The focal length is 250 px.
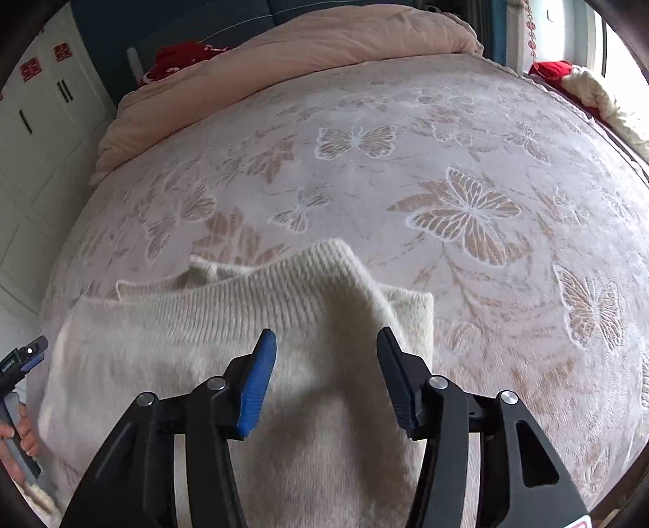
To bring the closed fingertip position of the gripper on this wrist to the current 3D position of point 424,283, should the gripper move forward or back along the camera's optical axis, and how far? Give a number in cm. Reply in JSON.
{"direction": "forward", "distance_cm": 3.8}

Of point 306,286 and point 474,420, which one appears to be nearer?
point 474,420

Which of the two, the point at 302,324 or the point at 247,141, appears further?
the point at 247,141

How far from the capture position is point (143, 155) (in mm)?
568

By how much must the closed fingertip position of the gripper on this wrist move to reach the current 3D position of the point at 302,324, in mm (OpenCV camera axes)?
(-16, -3, 28)

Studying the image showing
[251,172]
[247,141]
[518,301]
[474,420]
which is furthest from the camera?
[247,141]

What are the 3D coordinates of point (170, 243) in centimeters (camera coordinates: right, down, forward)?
(-18.7, -3.4, 25.8)

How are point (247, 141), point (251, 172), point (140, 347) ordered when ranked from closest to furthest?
point (140, 347) < point (251, 172) < point (247, 141)

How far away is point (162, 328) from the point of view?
18.2 centimetres

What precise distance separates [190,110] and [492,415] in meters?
0.89

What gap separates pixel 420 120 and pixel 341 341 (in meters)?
0.34

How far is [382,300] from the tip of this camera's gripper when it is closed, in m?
0.04

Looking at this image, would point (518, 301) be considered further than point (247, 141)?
No

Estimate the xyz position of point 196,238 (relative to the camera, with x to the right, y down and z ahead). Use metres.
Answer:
(-0.143, -0.037, 0.250)

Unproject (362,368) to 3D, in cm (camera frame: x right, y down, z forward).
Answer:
(2.0, 5.3, 13.2)

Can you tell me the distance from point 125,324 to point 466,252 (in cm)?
32.6

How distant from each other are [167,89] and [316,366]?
3.082 ft

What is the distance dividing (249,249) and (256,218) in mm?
40

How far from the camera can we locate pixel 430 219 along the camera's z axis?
0.650 ft

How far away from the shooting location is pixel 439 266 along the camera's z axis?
0.564 feet

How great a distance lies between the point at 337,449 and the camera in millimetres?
111

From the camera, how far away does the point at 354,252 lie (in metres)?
0.20

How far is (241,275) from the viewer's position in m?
0.19

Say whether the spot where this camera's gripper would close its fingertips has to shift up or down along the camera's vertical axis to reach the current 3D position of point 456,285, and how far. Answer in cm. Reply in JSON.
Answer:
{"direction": "up", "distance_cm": 2.7}

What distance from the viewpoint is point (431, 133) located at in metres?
0.28

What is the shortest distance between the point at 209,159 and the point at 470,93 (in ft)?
1.78

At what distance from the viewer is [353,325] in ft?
0.47
